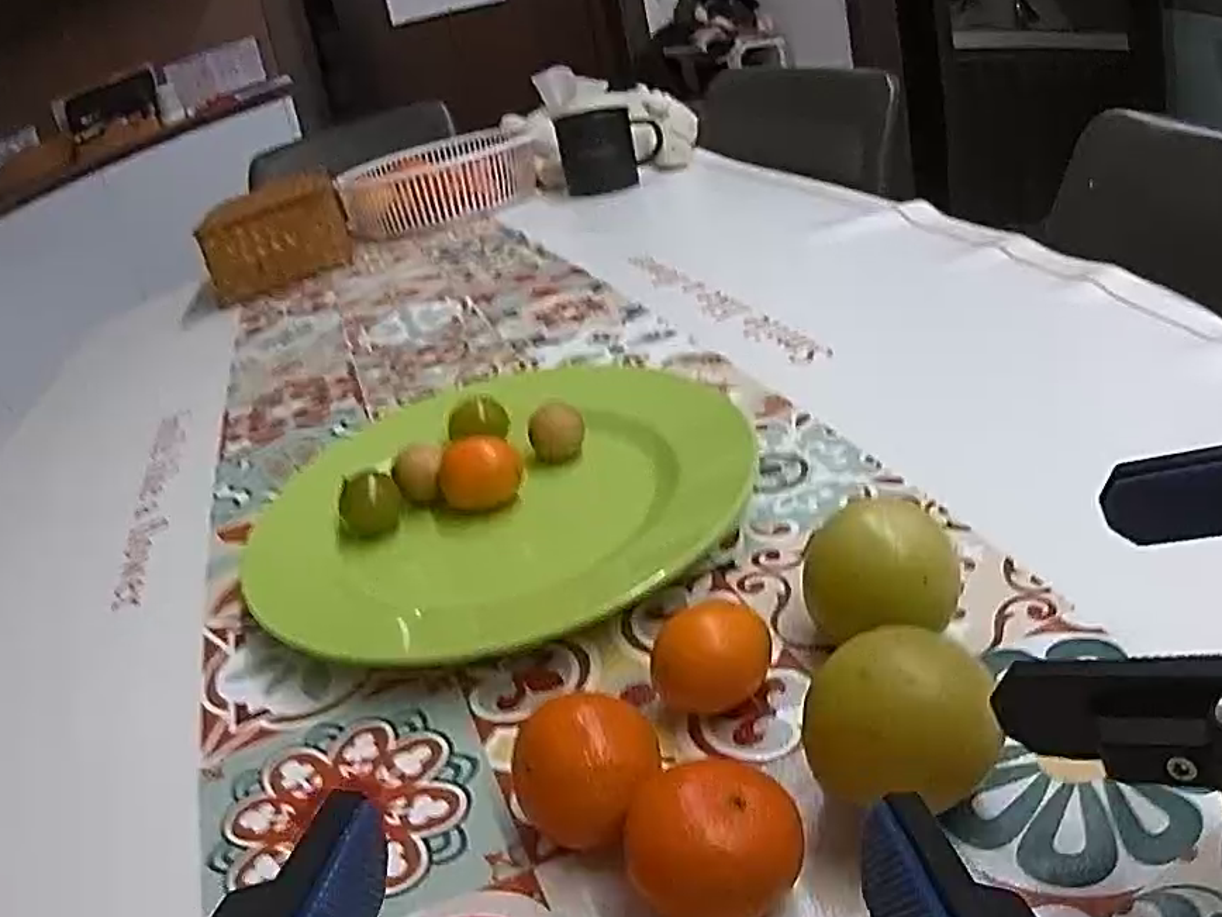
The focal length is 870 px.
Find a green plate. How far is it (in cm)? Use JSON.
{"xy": [613, 524], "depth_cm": 33.5}
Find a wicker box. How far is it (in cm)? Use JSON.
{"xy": [283, 233], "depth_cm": 81.0}
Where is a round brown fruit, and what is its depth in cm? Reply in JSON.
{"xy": [558, 430], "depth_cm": 37.4}
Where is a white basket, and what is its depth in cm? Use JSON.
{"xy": [463, 175], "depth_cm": 86.4}
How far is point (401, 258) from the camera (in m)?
0.813
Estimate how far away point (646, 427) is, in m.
0.382
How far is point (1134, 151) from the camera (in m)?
0.471
